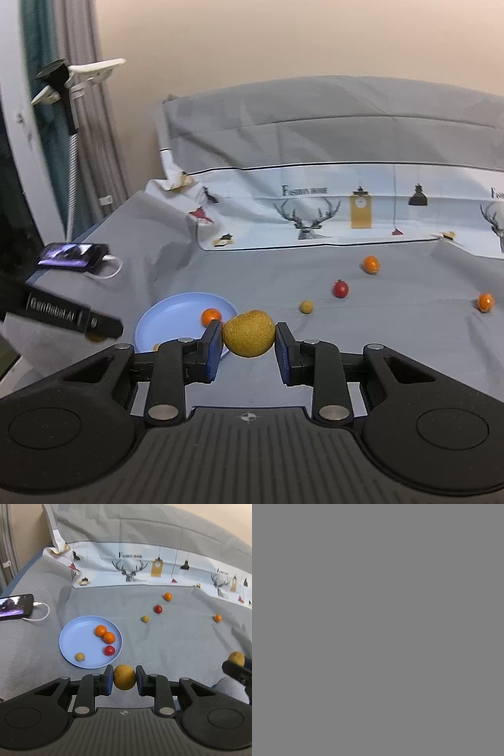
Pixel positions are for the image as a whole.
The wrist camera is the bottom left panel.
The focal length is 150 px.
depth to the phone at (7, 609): 10.4 inches
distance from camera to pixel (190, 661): 18.1 inches
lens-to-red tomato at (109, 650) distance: 16.4 inches
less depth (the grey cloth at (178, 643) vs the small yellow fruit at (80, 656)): the small yellow fruit
